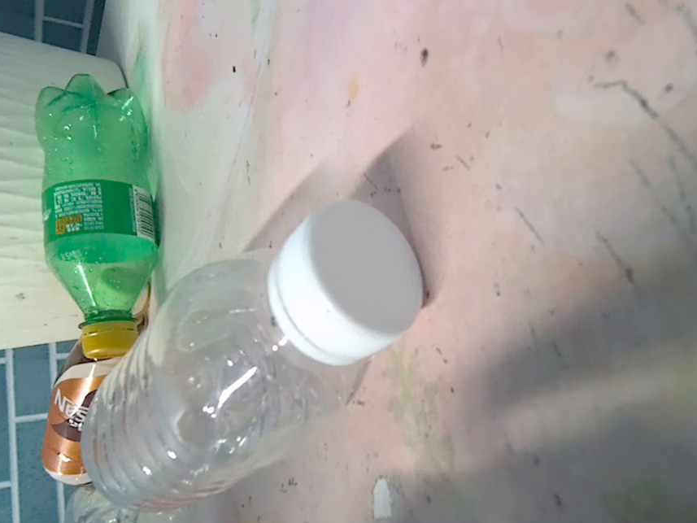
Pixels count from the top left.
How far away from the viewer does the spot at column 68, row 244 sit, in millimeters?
342 mm
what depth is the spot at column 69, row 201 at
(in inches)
14 in
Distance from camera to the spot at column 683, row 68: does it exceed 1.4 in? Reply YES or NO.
YES
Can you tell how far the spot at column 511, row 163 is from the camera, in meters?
0.10 m
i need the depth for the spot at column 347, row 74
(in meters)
0.16 m
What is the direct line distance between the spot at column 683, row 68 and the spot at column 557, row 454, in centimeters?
6 cm
